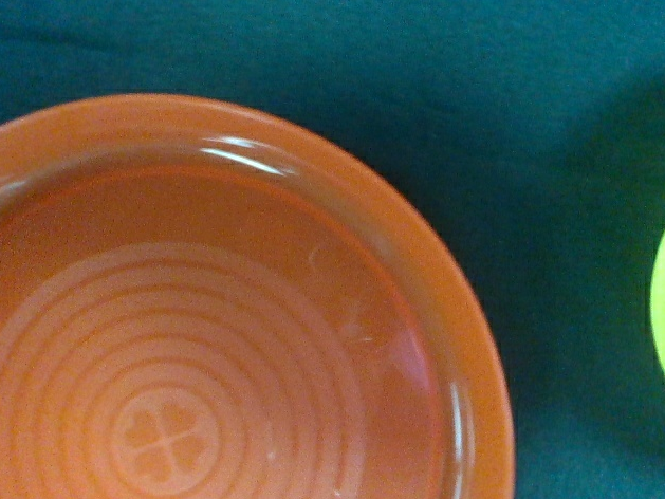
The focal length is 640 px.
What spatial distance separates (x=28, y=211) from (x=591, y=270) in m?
0.158

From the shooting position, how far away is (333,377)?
0.182 m

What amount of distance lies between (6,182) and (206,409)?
82 millimetres

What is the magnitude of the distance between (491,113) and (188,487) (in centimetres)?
13.6

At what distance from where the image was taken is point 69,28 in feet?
0.602

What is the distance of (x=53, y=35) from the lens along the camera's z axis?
184 millimetres

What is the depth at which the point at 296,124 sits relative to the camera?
183mm

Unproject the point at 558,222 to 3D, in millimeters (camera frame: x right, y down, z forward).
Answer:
(63, -8, 181)

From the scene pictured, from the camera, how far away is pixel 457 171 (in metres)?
0.182

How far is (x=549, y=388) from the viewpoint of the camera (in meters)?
0.182

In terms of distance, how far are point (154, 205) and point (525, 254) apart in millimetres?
105

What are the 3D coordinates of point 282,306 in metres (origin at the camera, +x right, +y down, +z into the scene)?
(-0.014, 0.016, 0.182)

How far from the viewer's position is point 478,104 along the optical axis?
0.181 m

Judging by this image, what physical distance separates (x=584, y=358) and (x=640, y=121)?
0.223 feet

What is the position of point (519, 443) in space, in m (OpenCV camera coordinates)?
(0.053, 0.055, 0.182)

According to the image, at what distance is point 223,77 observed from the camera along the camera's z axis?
0.183 metres

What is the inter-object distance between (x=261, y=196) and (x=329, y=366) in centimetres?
5.2

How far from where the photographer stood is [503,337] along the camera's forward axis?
0.182 meters
